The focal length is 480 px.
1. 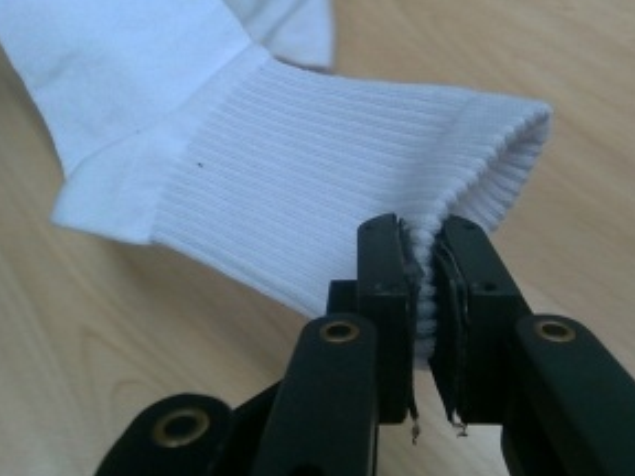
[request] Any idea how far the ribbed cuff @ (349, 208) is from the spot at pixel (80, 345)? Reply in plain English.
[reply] The distance of the ribbed cuff @ (349, 208) from the spot at pixel (80, 345) is about 0.146 m.
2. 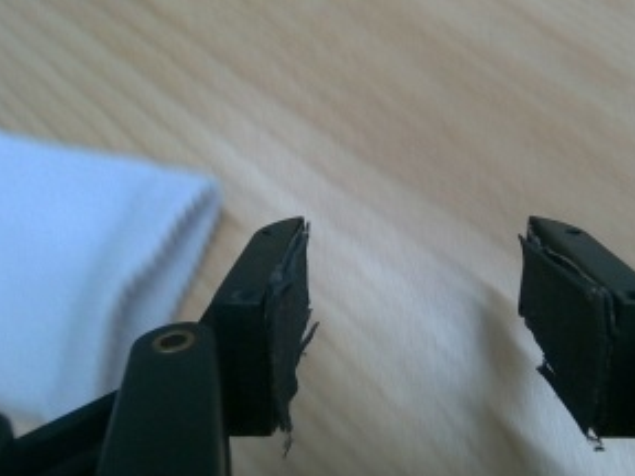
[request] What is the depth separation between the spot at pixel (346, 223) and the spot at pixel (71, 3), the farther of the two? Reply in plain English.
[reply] Behind the spot at pixel (346, 223), at a greater camera distance, sits the spot at pixel (71, 3), by 0.053 m.
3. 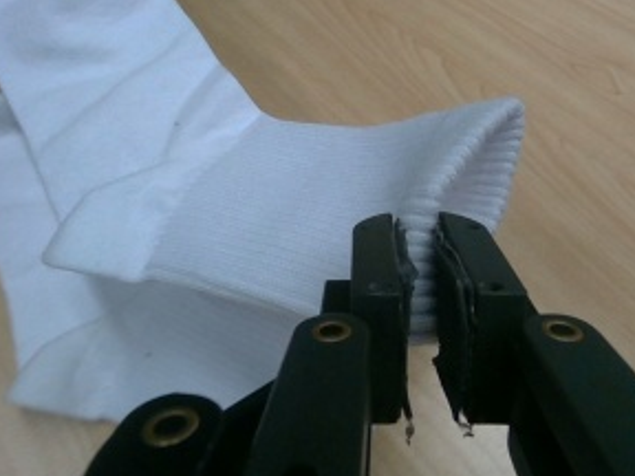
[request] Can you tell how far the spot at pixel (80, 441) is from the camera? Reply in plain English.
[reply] The depth at the spot at pixel (80, 441) is 0.196 m.
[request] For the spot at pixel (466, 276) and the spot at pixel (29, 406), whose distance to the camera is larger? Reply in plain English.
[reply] Of the spot at pixel (466, 276) and the spot at pixel (29, 406), the one sitting further away is the spot at pixel (29, 406).
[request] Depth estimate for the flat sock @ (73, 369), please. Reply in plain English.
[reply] The distance from the camera to the flat sock @ (73, 369) comes out to 0.206 m.
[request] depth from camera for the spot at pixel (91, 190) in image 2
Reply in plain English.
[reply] The depth at the spot at pixel (91, 190) in image 2 is 0.146 m.
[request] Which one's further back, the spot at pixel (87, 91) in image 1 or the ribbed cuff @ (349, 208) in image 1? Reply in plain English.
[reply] When the spot at pixel (87, 91) in image 1 and the ribbed cuff @ (349, 208) in image 1 are compared by camera distance, the farther is the spot at pixel (87, 91) in image 1.
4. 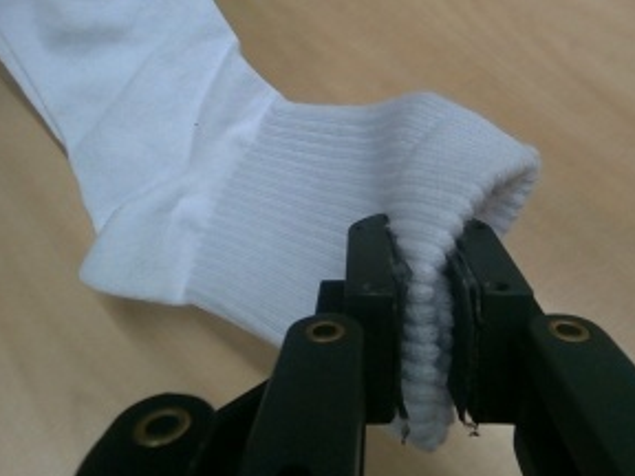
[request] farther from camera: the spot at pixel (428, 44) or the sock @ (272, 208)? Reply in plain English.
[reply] Of the spot at pixel (428, 44) and the sock @ (272, 208), the one with the larger depth is the spot at pixel (428, 44).
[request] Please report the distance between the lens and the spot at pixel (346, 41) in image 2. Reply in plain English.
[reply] The camera sees the spot at pixel (346, 41) in image 2 at a depth of 0.164 m.
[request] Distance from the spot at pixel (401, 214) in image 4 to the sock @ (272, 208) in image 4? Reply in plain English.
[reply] The estimated distance from the spot at pixel (401, 214) in image 4 to the sock @ (272, 208) in image 4 is 0.064 m.
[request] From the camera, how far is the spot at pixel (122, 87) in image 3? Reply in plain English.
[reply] The distance from the camera to the spot at pixel (122, 87) in image 3 comes out to 0.200 m.
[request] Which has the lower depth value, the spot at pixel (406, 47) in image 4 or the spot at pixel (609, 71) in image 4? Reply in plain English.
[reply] Between the spot at pixel (609, 71) in image 4 and the spot at pixel (406, 47) in image 4, the nearer to the camera turns out to be the spot at pixel (609, 71) in image 4.
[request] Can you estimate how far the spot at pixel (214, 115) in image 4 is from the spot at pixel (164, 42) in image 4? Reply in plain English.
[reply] A string stretched from the spot at pixel (164, 42) in image 4 to the spot at pixel (214, 115) in image 4 would measure 0.040 m.
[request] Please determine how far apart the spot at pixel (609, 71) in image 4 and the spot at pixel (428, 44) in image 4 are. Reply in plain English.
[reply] The spot at pixel (609, 71) in image 4 and the spot at pixel (428, 44) in image 4 are 0.078 m apart.
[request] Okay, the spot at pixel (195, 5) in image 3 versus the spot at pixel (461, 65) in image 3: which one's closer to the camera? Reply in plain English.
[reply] Of the spot at pixel (195, 5) in image 3 and the spot at pixel (461, 65) in image 3, the one in front from the camera's view is the spot at pixel (461, 65) in image 3.
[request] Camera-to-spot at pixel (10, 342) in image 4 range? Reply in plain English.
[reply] The depth at the spot at pixel (10, 342) in image 4 is 0.191 m.
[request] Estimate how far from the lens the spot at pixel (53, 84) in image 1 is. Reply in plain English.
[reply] The z-distance from the camera to the spot at pixel (53, 84) in image 1 is 0.196 m.
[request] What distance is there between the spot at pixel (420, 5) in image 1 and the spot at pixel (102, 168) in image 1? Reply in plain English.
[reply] The Euclidean distance from the spot at pixel (420, 5) in image 1 to the spot at pixel (102, 168) in image 1 measures 0.194 m.
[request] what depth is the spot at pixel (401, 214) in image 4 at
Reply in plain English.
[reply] In camera coordinates, the spot at pixel (401, 214) in image 4 has a depth of 0.108 m.
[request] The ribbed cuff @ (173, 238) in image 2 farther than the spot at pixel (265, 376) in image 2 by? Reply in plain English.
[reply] Along the optical axis, the ribbed cuff @ (173, 238) in image 2 is offset behind the spot at pixel (265, 376) in image 2 by 0.056 m.
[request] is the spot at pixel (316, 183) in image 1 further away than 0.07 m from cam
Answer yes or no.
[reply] yes
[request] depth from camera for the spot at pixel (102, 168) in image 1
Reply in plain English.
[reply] The spot at pixel (102, 168) in image 1 sits 0.179 m from the camera.
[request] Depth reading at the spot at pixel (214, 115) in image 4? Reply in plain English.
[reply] Along the camera's viewing axis, the spot at pixel (214, 115) in image 4 is 0.186 m out.
